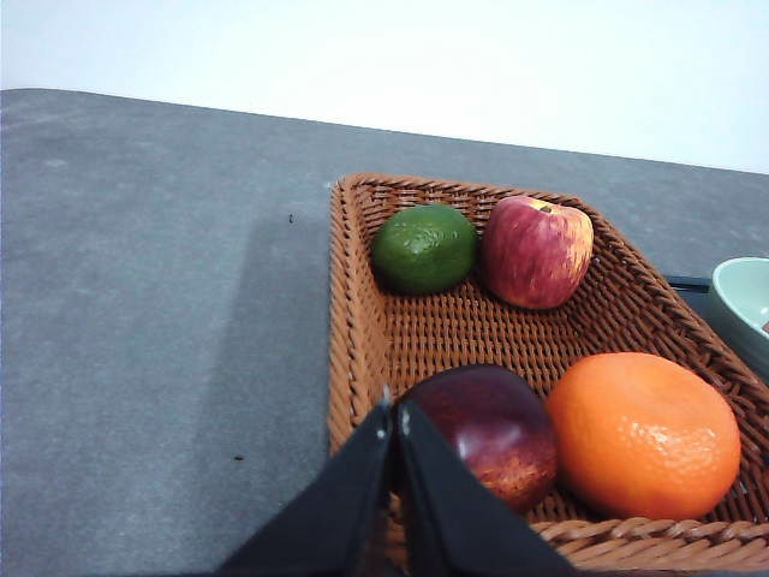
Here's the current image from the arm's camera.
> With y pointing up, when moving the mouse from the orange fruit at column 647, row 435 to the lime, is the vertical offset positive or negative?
Positive
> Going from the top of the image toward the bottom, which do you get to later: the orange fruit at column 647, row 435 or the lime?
The orange fruit
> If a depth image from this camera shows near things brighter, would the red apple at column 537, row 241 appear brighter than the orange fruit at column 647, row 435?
No
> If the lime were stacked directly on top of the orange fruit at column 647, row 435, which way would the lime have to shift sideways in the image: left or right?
Right
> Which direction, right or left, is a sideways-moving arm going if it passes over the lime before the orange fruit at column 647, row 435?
Right
